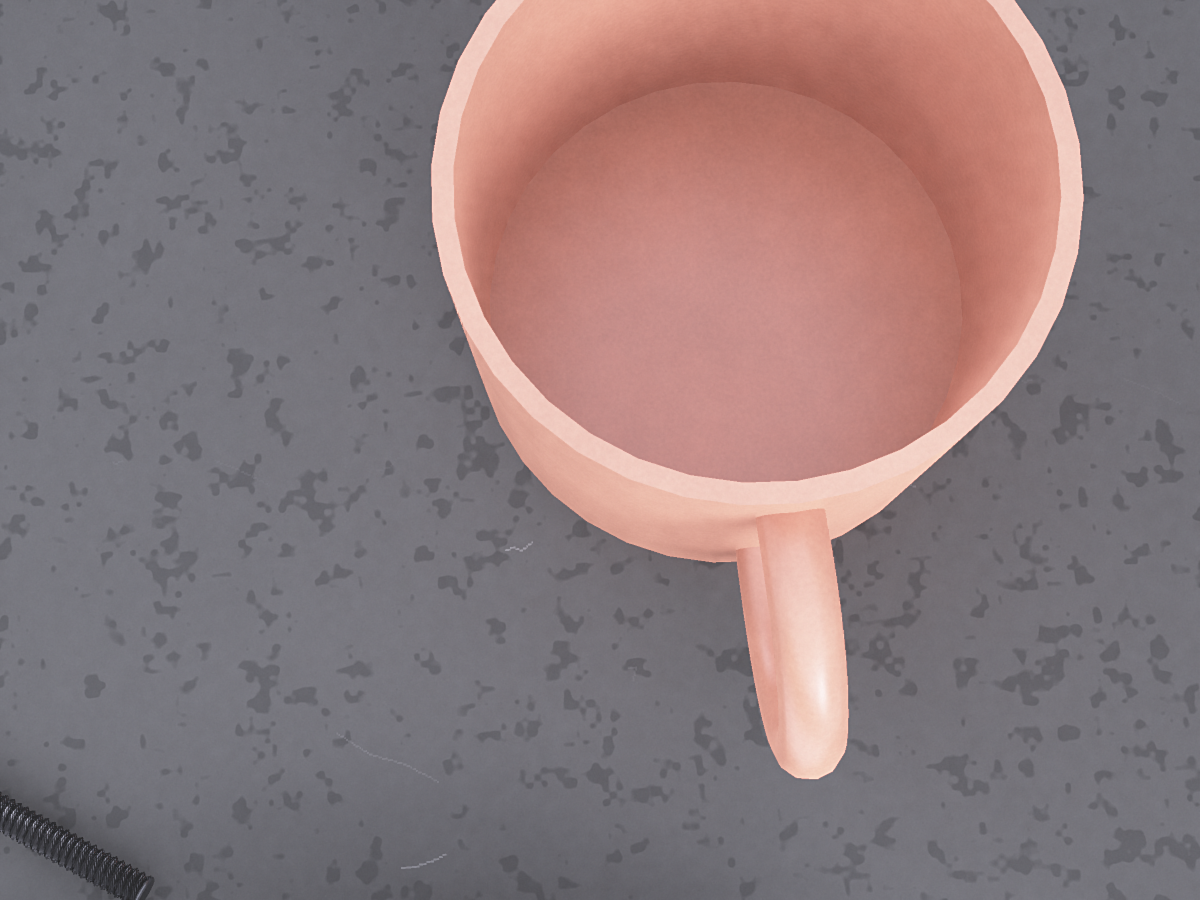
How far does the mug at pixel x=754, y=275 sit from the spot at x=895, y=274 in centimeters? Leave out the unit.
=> 2.5
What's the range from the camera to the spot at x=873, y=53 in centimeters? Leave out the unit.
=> 29.8
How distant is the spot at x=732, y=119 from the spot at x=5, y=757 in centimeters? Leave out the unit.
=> 16.7
